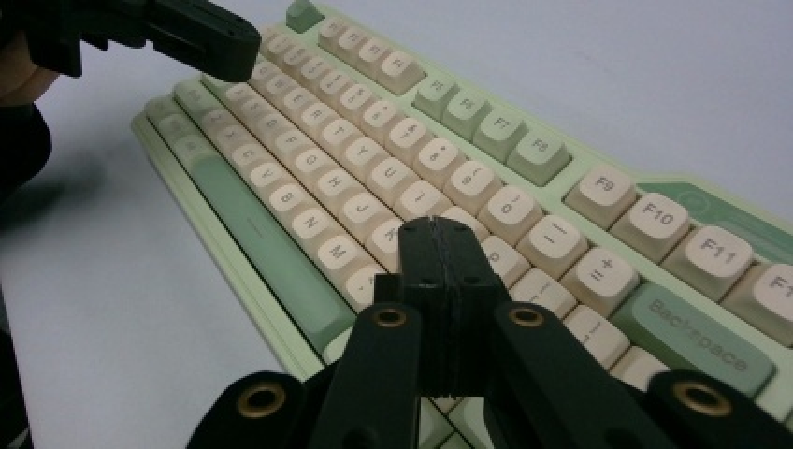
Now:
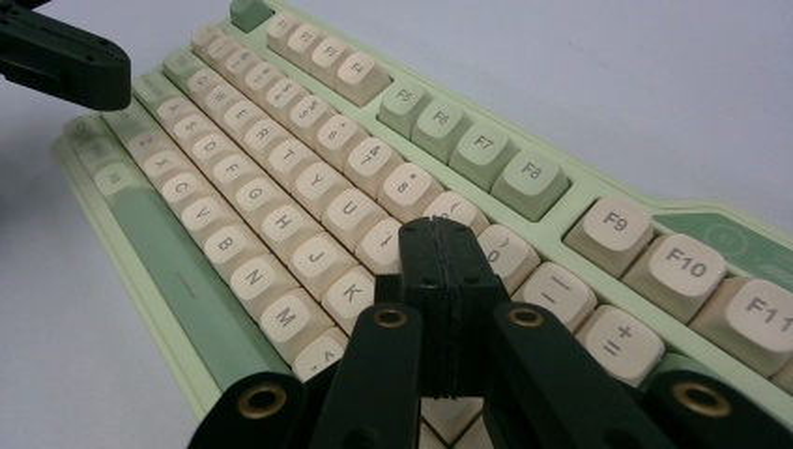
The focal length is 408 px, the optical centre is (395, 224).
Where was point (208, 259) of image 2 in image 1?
[273, 208]
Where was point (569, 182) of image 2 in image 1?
[570, 157]
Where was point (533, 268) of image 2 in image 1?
[538, 219]
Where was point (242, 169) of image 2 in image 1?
[299, 141]
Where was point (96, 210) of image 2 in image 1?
[173, 172]
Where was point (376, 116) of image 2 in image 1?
[412, 103]
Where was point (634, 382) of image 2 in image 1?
[611, 300]
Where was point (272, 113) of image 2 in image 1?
[323, 98]
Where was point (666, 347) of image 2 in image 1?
[640, 278]
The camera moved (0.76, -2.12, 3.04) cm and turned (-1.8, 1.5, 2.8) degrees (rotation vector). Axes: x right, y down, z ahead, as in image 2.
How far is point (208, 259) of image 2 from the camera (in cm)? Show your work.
In image 1: (273, 208)
Lens distortion: small
Corrected for the turn = (273, 208) rotated by (1.8, -1.5, -2.8) degrees = (260, 201)
Disparity in y = 201 - 259 = -58 px
Pixels from centre = 201 - 224 = -23 px
Depth = (focal length * move down - pixels from centre * move ahead) / disparity = (408 * (-2.12) - (-23) * 3.04) / (-58) = (-864.96 - (-69.92)) / (-58) = -795.04 / (-58) = 13.7 cm
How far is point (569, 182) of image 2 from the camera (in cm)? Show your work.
In image 1: (570, 157)
Lens distortion: small
Corrected for the turn = (570, 157) rotated by (1.8, -1.5, -2.8) degrees = (555, 136)
Disparity in y = 136 - 182 = -46 px
Pixels from centre = 136 - 224 = -88 px
Depth = (focal length * move down - pixels from centre * move ahead) / disparity = (408 * (-2.12) - (-88) * 3.04) / (-46) = (-864.96 - (-267.52)) / (-46) = -597.44 / (-46) = 13.0 cm
